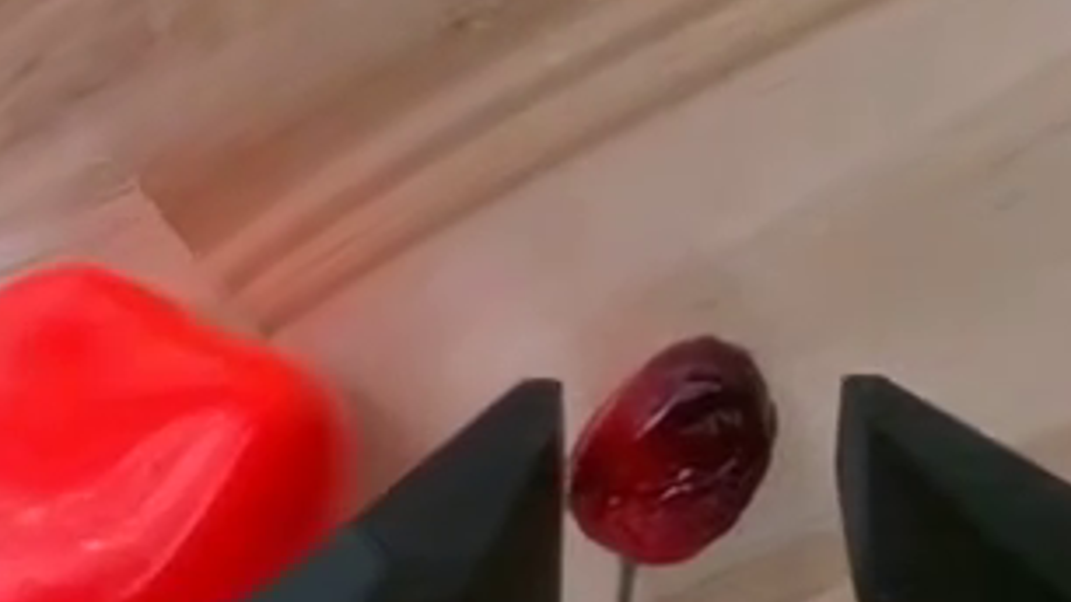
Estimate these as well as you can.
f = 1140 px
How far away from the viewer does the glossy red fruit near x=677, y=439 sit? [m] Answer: approx. 0.112 m
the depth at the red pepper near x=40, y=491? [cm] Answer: approx. 8.7 cm
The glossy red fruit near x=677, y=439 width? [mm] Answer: approx. 24 mm
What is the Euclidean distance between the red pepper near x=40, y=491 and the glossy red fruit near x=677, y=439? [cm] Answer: approx. 5.6 cm
